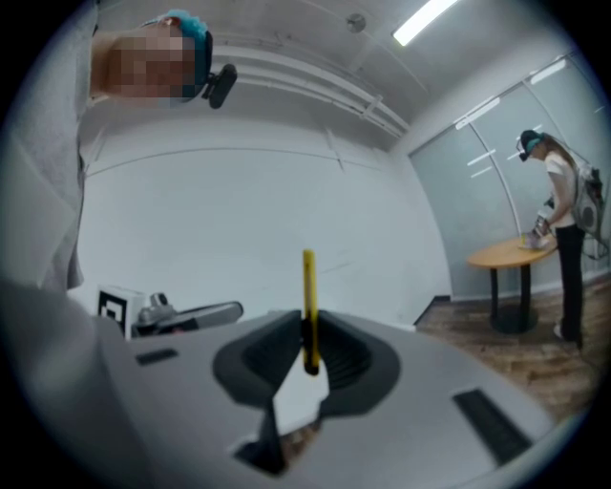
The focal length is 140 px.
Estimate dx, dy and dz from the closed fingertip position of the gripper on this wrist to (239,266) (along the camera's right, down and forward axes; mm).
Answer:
(-415, 108, 706)

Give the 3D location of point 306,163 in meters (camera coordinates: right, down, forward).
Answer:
(-0.018, -0.708, 1.233)

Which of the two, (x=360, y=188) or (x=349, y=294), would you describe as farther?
(x=360, y=188)

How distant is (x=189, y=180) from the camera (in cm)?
77.2

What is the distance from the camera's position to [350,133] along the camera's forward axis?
69.80 inches

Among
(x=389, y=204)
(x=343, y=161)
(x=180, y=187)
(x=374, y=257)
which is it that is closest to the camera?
(x=180, y=187)

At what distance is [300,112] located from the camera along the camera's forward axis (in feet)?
4.845

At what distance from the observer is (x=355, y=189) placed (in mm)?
1430

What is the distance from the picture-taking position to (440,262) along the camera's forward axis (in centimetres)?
159.3

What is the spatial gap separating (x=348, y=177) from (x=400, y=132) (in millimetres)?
1456

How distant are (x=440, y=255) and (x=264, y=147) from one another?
248.1 cm

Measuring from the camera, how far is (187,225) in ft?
2.373

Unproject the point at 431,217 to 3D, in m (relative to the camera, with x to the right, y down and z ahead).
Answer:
(1.719, -0.326, 1.652)

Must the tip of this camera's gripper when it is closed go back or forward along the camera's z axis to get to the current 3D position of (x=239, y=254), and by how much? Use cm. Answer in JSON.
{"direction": "forward", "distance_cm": 72.3}

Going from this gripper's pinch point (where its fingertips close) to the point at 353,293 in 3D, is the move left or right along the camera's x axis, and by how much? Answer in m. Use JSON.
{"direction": "right", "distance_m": 0.373}

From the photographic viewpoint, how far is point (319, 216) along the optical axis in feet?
3.759

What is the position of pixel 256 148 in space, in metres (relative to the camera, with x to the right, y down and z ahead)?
(-0.442, -0.773, 1.048)

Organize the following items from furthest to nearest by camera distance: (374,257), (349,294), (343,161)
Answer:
(343,161) → (374,257) → (349,294)

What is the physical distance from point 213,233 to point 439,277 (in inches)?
104.59

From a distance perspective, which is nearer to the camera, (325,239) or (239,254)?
(239,254)

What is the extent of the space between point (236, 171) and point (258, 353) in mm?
1161

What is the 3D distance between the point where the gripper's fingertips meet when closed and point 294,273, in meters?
0.867

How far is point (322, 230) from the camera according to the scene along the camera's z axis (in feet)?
3.687

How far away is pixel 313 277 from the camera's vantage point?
11.7 cm

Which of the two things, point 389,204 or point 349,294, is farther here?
point 389,204

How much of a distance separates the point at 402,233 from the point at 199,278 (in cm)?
205.6

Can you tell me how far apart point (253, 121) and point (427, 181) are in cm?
233.7
